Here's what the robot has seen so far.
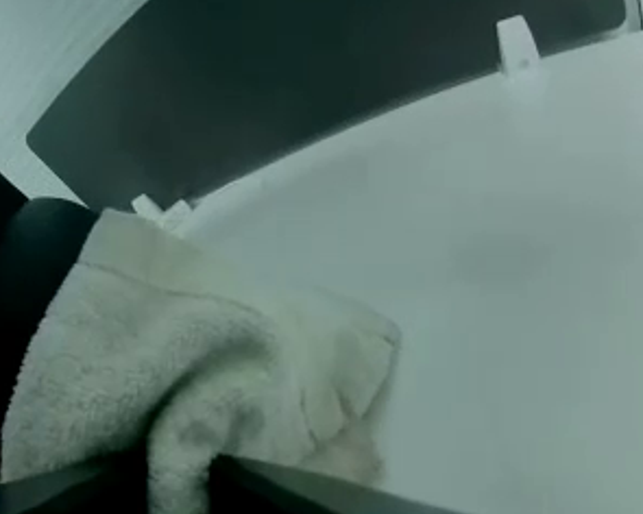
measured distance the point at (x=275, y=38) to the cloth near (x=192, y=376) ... 37.6 centimetres
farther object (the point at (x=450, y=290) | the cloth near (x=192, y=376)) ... the point at (x=450, y=290)
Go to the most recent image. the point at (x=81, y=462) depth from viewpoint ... 6.5 centimetres
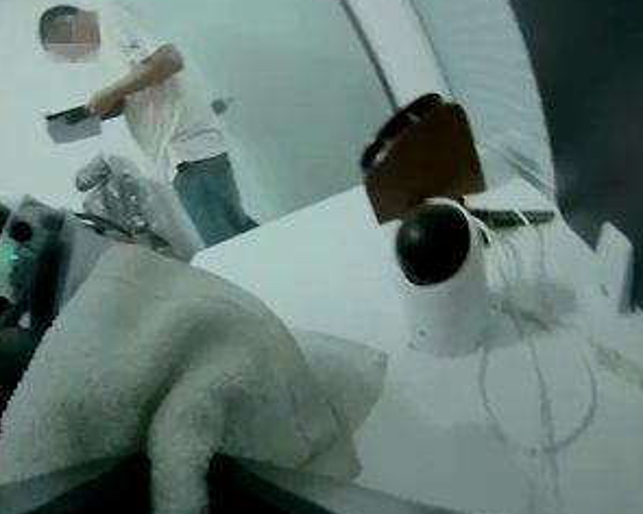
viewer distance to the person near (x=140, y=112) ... 111.2 centimetres
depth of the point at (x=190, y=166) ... 121.5 centimetres
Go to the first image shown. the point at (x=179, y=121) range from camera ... 39.7 centimetres
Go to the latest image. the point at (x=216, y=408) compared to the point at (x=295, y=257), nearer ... the point at (x=216, y=408)
